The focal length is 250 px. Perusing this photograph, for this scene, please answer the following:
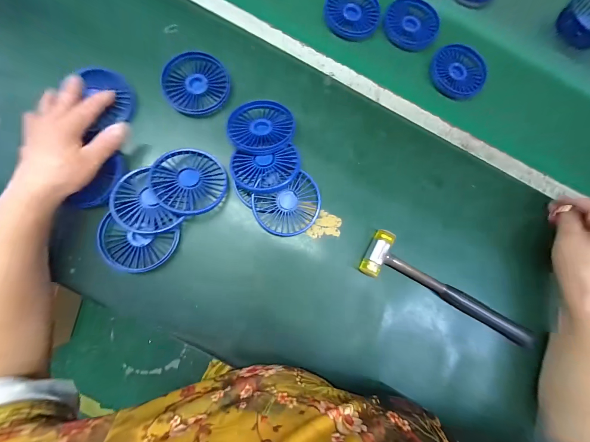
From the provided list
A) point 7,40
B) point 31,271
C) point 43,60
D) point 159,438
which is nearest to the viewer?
point 159,438

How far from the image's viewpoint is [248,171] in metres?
0.309

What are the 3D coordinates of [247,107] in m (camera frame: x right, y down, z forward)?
(-0.065, -0.156, 0.339)

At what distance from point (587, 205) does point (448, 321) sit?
0.226 metres

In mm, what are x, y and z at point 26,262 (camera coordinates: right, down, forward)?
(-273, 42, 252)

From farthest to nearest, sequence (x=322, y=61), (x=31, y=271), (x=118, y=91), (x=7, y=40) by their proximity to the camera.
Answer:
(x=7, y=40) > (x=322, y=61) > (x=118, y=91) > (x=31, y=271)

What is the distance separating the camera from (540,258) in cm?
33.0

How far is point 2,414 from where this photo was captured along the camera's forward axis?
0.629 ft

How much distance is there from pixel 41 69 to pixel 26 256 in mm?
450

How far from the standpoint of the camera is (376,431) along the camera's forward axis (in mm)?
219

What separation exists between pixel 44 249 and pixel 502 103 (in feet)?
3.090

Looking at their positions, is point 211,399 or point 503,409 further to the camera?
point 503,409

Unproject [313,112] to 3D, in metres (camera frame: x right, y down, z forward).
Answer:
(0.026, -0.152, 0.349)

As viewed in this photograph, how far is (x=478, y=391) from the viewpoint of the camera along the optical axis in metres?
0.328

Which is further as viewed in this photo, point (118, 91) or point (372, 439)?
point (118, 91)

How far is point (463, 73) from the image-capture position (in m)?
0.380

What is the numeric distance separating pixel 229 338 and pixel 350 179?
0.261 metres

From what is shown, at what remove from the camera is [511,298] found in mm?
330

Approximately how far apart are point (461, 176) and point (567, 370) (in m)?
0.268

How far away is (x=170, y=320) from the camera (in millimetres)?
305

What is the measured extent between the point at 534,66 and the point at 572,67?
0.062 metres

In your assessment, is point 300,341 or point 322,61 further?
point 322,61

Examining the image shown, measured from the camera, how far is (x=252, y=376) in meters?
0.257
